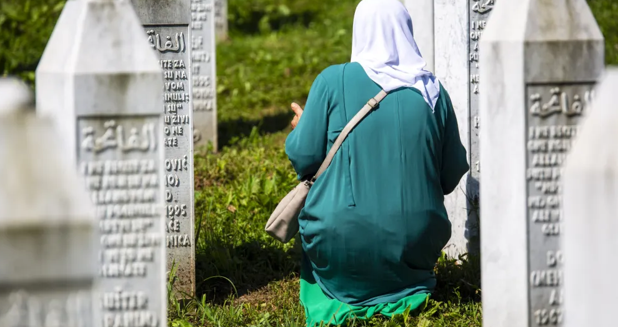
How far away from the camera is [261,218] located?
42.5ft

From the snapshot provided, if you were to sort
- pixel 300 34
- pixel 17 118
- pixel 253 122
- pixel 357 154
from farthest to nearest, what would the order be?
1. pixel 300 34
2. pixel 253 122
3. pixel 357 154
4. pixel 17 118

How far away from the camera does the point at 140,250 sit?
6.98m

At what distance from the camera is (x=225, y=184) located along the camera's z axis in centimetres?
1461

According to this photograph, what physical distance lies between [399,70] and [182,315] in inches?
60.7

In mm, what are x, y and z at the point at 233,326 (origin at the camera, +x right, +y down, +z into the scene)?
(-342, 739, 9679)

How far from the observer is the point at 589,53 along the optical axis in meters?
7.46

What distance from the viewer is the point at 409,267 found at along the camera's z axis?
9895mm

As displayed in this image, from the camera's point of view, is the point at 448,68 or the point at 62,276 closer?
the point at 62,276

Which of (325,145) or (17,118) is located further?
(325,145)

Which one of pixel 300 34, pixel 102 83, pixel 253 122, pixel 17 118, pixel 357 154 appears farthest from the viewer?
pixel 300 34

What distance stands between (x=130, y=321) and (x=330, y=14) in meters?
18.8

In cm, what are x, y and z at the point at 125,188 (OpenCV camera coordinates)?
(-59, 8, 693)

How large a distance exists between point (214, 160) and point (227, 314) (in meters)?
5.79

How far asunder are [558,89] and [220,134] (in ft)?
33.1

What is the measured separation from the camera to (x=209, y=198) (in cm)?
1364

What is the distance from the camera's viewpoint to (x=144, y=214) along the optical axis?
695cm

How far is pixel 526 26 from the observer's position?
7365 mm

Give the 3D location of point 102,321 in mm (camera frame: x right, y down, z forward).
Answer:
(-671, 511, 6936)

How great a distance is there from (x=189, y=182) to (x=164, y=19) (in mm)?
828

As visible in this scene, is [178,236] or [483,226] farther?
[178,236]

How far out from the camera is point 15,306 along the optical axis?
5.62 metres

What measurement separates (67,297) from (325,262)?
4.24 meters
